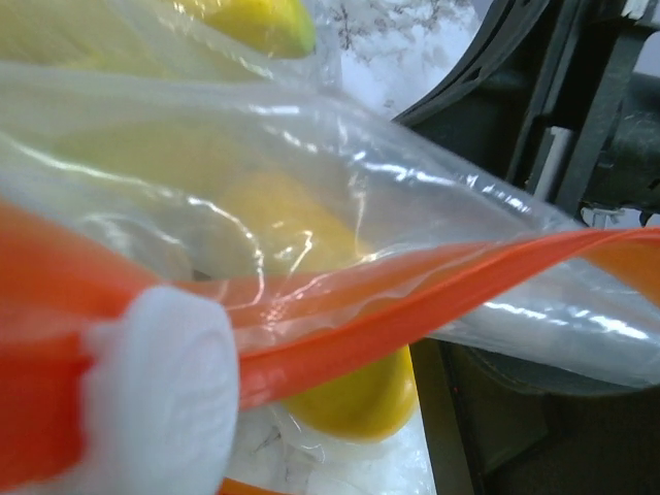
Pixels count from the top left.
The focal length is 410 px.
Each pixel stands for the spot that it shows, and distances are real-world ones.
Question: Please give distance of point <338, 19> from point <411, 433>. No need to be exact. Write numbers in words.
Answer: twenty-seven centimetres

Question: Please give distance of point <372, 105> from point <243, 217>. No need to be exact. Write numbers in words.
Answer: fourteen centimetres

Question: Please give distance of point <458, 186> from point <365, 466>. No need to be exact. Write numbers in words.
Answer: fourteen centimetres

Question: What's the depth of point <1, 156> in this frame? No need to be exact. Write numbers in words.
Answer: fourteen centimetres

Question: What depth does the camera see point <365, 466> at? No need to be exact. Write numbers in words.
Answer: twenty centimetres

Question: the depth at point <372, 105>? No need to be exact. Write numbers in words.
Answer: twenty-eight centimetres

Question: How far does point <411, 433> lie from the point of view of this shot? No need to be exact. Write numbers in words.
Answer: twenty-three centimetres

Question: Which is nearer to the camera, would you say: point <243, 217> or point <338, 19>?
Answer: point <243, 217>

